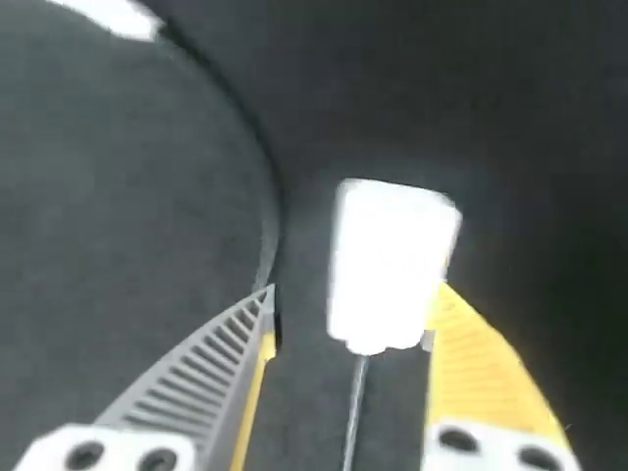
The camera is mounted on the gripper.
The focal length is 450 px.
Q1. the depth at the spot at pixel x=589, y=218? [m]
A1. About 0.141m.

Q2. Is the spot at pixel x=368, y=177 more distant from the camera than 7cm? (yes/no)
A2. yes

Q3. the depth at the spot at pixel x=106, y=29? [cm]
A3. 13.5cm from the camera.

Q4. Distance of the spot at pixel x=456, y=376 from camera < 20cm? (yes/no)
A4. yes

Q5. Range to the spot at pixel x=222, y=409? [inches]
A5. Its depth is about 3.3in.

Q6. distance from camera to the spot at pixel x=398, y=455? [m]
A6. It's roughly 0.171m from the lens.

